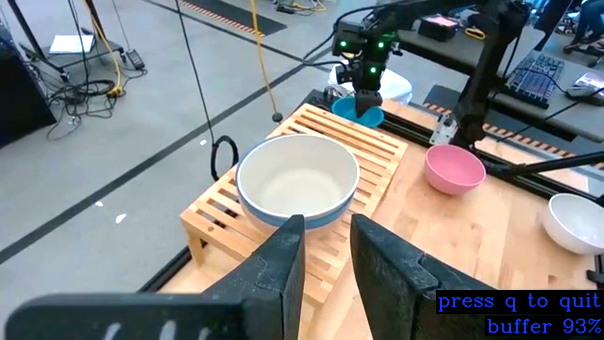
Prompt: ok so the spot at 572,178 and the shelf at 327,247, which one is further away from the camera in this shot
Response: The spot at 572,178 is further away.

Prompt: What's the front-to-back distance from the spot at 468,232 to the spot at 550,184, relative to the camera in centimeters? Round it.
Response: That's about 12 centimetres.

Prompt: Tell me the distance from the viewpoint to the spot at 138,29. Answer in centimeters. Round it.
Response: Approximately 316 centimetres.

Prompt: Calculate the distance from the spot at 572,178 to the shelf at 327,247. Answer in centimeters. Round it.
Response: Roughly 85 centimetres in a straight line.

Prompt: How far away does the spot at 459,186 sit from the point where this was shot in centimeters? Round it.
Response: I'd estimate 73 centimetres.

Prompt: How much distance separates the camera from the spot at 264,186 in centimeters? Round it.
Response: Maybe 46 centimetres.

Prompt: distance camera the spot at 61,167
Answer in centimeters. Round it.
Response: 180 centimetres, roughly.

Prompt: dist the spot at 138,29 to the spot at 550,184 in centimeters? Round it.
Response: It comes to 369 centimetres.

